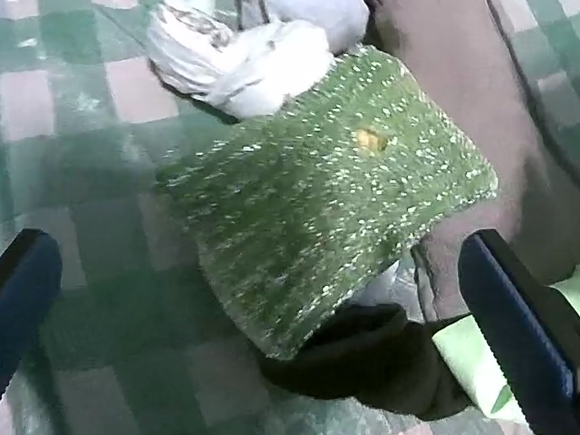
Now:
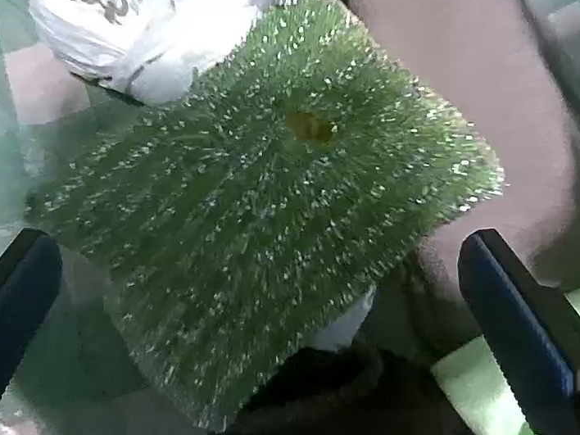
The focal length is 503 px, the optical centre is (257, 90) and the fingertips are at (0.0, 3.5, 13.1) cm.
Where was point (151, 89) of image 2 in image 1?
[244, 105]
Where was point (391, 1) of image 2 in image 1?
[425, 59]
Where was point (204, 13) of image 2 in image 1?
[293, 53]
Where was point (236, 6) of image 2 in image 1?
[319, 51]
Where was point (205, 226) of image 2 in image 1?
[296, 202]
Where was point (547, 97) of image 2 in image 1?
[532, 143]
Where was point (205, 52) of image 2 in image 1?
[290, 81]
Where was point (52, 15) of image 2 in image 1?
[171, 38]
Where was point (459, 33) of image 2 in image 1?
[471, 88]
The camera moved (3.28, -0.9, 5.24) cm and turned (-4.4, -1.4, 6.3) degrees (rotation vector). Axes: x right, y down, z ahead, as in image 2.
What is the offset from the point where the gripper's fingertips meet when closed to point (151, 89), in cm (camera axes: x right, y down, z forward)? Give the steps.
Match in image 1: (244, 105)
Lens distortion: small
With the camera's turn undone = (244, 105) rotated by (4.4, 1.4, -6.3) degrees = (256, 67)
Disparity in x = 256 − 151 = 105 px
Pixels from centre = 256 − 257 = -1 px
Depth = (focal length × move right − pixels from centre × move ahead) ÷ disparity = (503 × 3.28 − (-1) × 5.24) ÷ 105 = (1649.84 − (-5.24)) ÷ 105 = 1655.08 ÷ 105 = 15.8 cm
Right of the camera = (x − centre x) × depth ÷ focal length = (151 − 257) × 15.8 ÷ 503 = -3.3 cm
Down from the camera = (y − centre y) × depth ÷ focal length = (89 − 90) × 15.8 ÷ 503 = 0.0 cm
Offset = (right, down, depth) − fingertips = (-3.3, 0.0, 15.8) − (0.0, 3.5, 13.1) = (-3.3, -3.5, 2.7) cm
Would the fingertips close on that exact spot? no
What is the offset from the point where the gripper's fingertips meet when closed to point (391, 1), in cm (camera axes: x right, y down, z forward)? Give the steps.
Match in image 1: (425, 59)
Lens distortion: too large to triangulate
Depth ≈ 15.2 cm
Right of the camera ≈ 4.2 cm
Down from the camera ≈ -2.8 cm
Offset = (right, down, depth) − fingertips = (4.2, -2.8, 15.2) − (0.0, 3.5, 13.1) = (4.2, -6.3, 2.1) cm
Would the fingertips close on that exact spot? no
